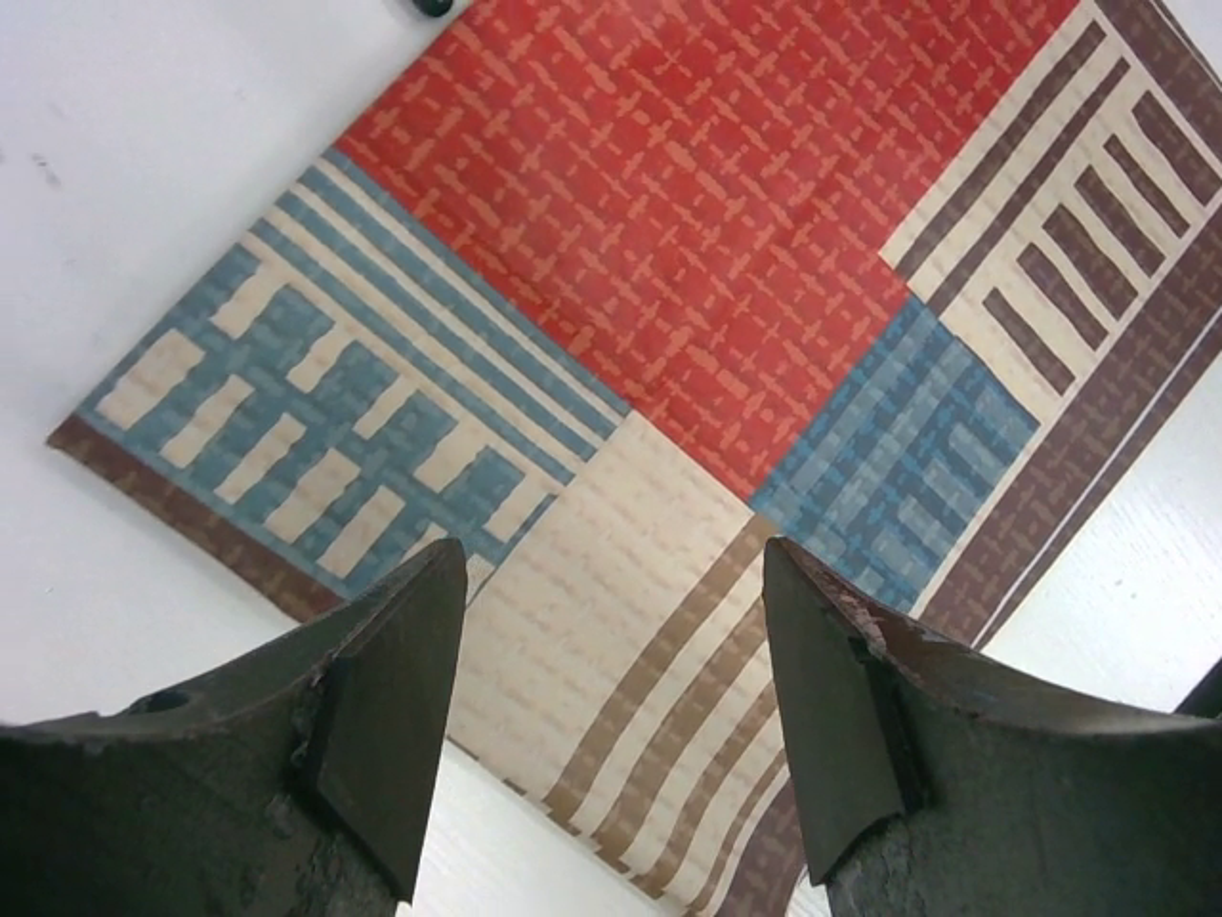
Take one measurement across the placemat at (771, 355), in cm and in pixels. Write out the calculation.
Real size ≈ 30.0 cm
Opposite edges: (407, 71), (1045, 569)
Apparent size = √((1045 - 407)² + (569 - 71)²) = 809 px
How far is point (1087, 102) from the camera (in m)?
0.295
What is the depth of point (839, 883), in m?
0.100
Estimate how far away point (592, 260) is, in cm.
25.0
